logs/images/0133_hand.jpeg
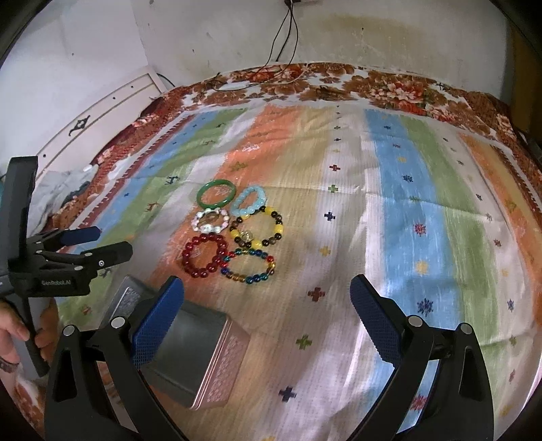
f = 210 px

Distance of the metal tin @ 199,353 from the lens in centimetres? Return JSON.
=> {"value_cm": 13.3}
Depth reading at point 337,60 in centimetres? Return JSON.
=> {"value_cm": 71.7}
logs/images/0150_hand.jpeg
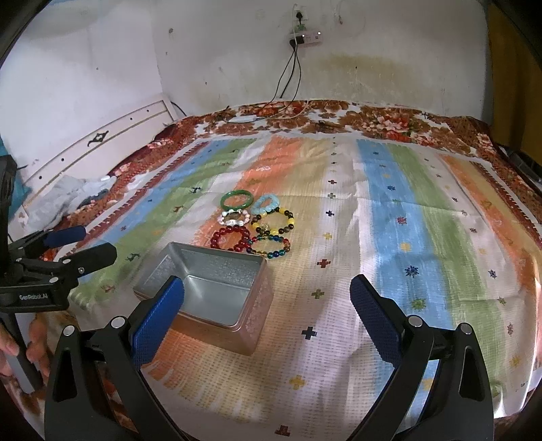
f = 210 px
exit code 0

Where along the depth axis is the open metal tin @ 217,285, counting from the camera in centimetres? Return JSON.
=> {"value_cm": 27.7}
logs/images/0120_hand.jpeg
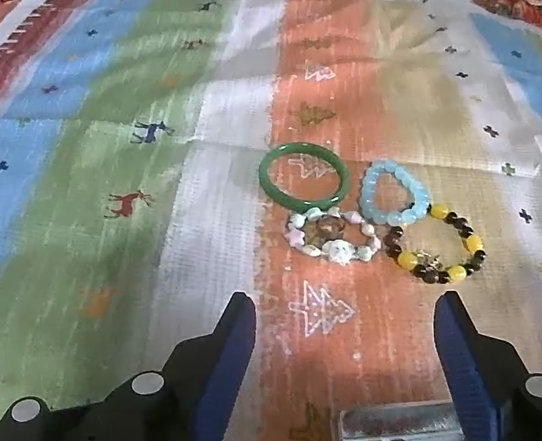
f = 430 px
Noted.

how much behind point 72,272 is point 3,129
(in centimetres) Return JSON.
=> {"value_cm": 8.0}
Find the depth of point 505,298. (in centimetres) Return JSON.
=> {"value_cm": 28.8}
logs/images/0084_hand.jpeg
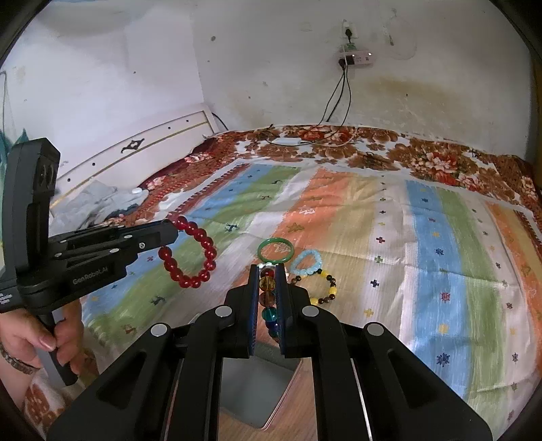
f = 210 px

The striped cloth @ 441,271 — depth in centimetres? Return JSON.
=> {"value_cm": 28.6}
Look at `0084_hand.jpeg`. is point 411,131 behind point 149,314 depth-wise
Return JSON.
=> {"value": true}
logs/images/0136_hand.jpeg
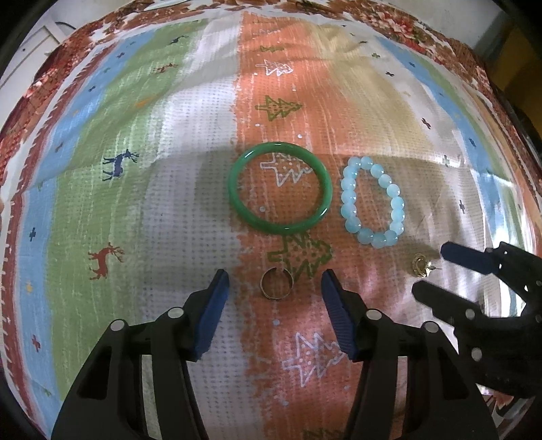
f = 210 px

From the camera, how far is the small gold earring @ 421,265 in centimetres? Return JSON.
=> {"value_cm": 13.6}
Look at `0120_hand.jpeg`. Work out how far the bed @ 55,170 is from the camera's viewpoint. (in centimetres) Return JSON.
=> {"value_cm": 32.4}
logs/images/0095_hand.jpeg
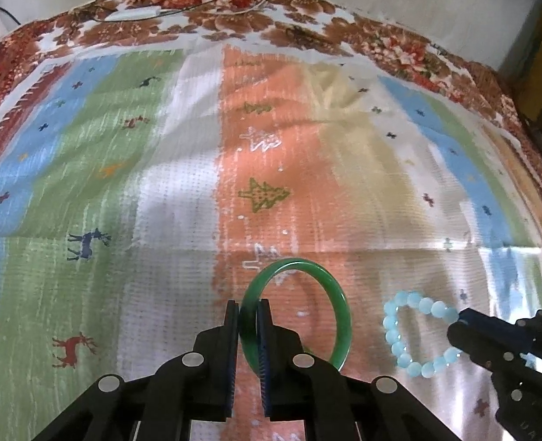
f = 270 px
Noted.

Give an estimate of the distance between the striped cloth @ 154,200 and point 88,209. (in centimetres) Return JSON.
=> {"value_cm": 5.9}
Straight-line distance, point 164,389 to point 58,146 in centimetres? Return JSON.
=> {"value_cm": 29.4}
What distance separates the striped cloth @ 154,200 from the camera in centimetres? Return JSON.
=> {"value_cm": 20.4}
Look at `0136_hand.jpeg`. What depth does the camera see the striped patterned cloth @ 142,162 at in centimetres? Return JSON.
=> {"value_cm": 13.7}
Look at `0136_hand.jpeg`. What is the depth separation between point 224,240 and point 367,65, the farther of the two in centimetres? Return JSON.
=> {"value_cm": 9.9}
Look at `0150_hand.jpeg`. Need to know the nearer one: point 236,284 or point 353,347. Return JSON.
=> {"value": "point 353,347"}
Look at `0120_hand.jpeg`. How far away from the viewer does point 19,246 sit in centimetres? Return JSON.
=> {"value_cm": 27.7}
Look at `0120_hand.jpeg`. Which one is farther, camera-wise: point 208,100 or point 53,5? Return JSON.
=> {"value": "point 53,5"}
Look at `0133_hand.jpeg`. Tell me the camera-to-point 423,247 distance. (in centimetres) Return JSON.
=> {"value_cm": 23.1}
